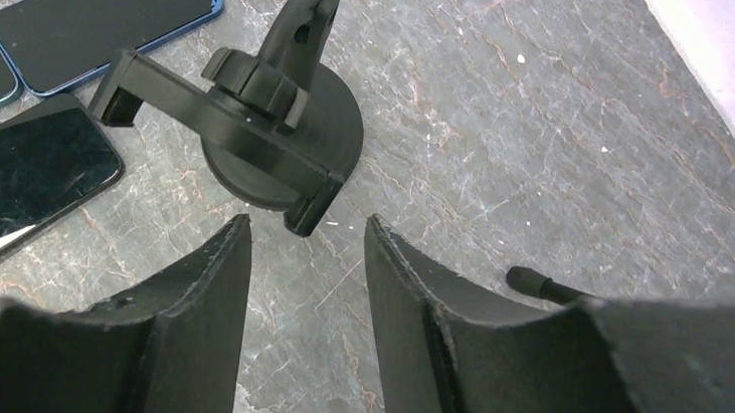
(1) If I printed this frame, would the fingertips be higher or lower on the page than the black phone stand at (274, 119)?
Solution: lower
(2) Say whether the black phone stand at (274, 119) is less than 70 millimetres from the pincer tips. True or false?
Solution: true
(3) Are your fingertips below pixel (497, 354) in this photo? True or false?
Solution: false
